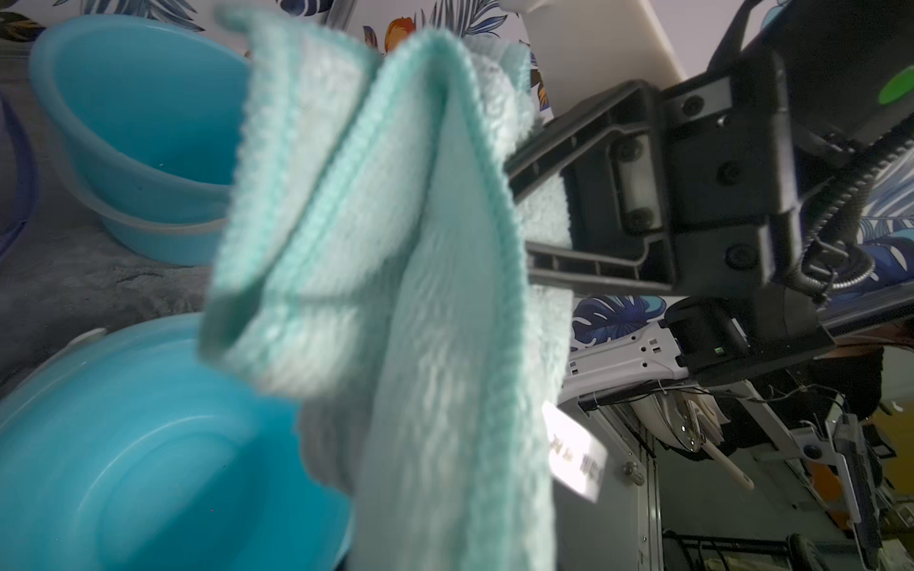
<question>Which way is the cloth at 369,161 from the hand, and how far along each of the hand's axes?
A: left: 0.6 inches, up: 3.1 inches, back: 0.1 inches B: left: 0.6 inches, down: 3.1 inches, back: 0.1 inches</question>
<answer>A</answer>
